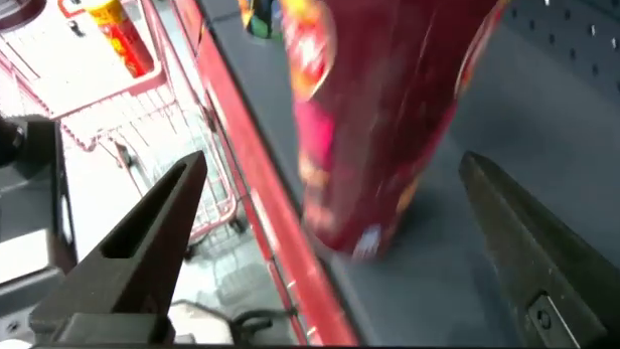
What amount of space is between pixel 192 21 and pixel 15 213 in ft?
1.115

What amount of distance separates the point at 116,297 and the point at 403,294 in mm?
180

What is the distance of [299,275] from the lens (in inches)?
8.74

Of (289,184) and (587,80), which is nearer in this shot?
(289,184)

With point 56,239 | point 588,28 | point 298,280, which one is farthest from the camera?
point 56,239

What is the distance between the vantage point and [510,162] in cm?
26.6

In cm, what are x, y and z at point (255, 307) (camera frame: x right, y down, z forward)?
(-18.1, 44.3, 110.9)

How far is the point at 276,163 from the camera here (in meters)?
0.265

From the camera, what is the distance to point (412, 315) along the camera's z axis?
204 mm

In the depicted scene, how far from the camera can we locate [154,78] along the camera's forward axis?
64.9cm

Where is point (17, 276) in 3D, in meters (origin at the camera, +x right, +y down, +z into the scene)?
(-0.337, 0.117, 0.382)

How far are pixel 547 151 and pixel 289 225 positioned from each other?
216 mm

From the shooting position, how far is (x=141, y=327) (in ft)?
0.208

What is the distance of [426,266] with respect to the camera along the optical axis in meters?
0.221

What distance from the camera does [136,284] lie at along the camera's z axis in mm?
76

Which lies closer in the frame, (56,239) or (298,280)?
(298,280)

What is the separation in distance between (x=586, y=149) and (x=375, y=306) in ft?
0.721

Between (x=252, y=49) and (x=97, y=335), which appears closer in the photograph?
(x=97, y=335)

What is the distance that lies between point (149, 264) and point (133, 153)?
1.533 meters

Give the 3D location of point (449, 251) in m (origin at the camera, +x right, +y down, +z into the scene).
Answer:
(0.094, 0.052, 0.226)

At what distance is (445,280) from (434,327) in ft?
0.101

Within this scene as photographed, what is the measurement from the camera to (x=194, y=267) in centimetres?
121.0

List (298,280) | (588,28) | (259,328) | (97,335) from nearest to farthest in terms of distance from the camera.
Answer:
(97,335)
(298,280)
(588,28)
(259,328)
